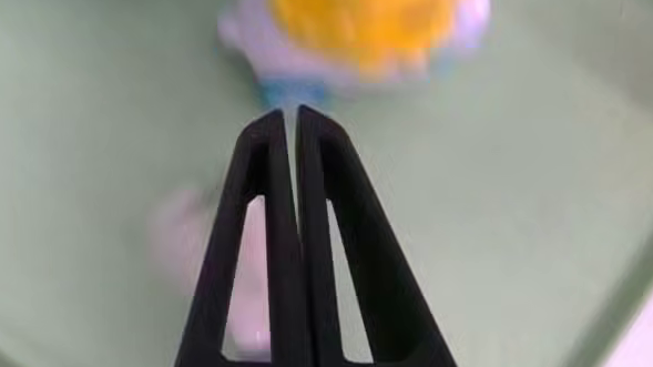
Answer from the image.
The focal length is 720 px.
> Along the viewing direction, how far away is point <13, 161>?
264 millimetres.
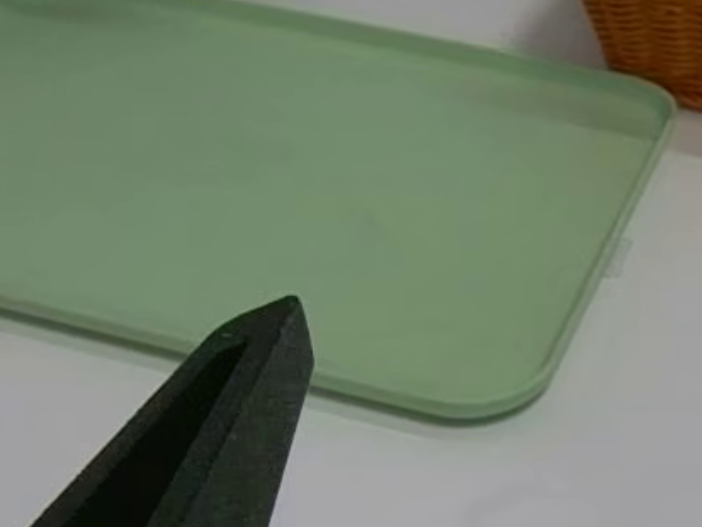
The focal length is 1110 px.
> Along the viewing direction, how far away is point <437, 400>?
386 millimetres.
